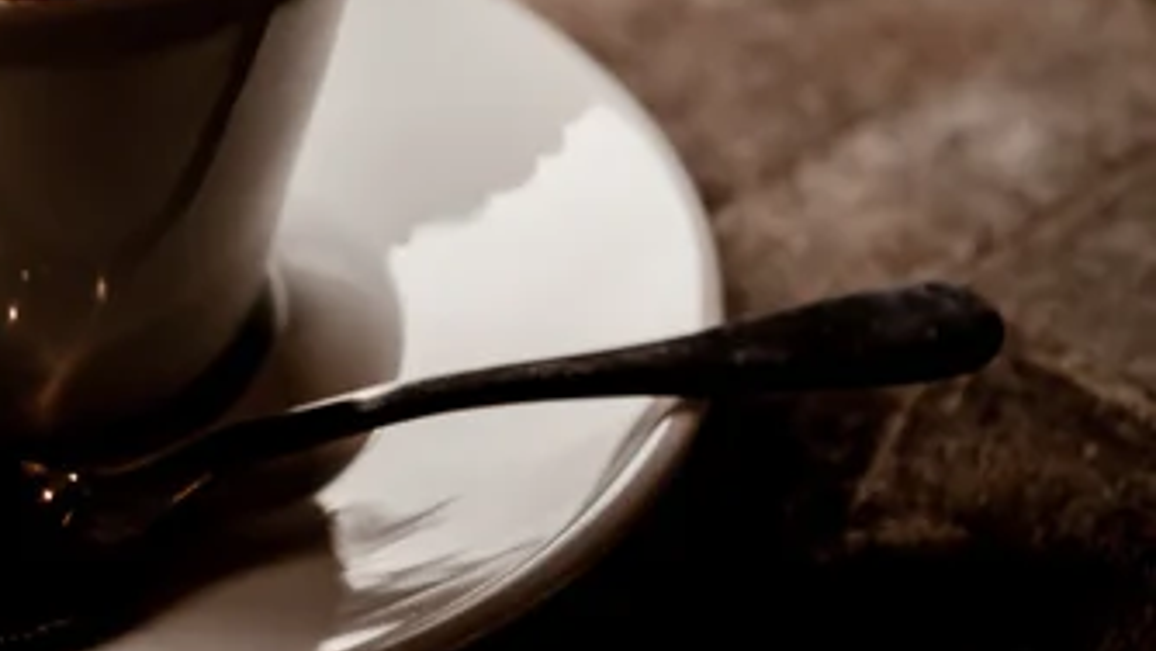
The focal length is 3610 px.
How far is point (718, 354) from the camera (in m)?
0.375
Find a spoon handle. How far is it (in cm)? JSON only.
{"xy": [676, 368], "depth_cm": 37.5}
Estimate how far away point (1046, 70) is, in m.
0.482
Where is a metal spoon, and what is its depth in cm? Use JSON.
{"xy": [115, 524], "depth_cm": 37.0}
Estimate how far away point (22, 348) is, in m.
0.389
